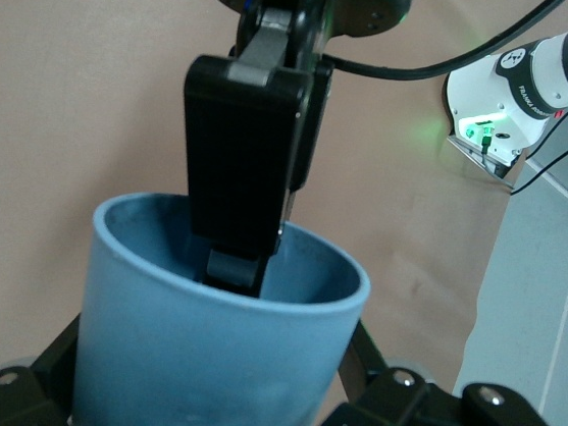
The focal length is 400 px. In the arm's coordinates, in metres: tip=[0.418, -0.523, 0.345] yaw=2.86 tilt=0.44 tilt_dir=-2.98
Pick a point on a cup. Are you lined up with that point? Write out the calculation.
Cup: pixel (222, 345)
Where the gripper would land: (220, 335)
Gap right in the image: about -0.022 m
Gap up in the image: about 0.016 m (measured parallel to the ground, though from here the point appears below the landing spot)
Image right, in the arm's axes = (cos(yaw), sin(yaw)) = (cos(2.86), sin(2.86)) = (-0.961, 0.278)
Image up, in the arm's axes = (-sin(yaw), cos(yaw)) = (-0.278, -0.961)
Move = gap right * image right + gap up * image up = -0.022 * (-0.961, 0.278) + 0.016 * (-0.278, -0.961) = (0.017, -0.021) m
Goal = tip + move = (0.418, -0.523) + (0.017, -0.021) = (0.435, -0.544) m
Length of the move = sqrt(0.017^2 + (-0.021)^2) = 0.027 m
Lined up (within 0.02 m)? 0.027 >= 0.02, so no
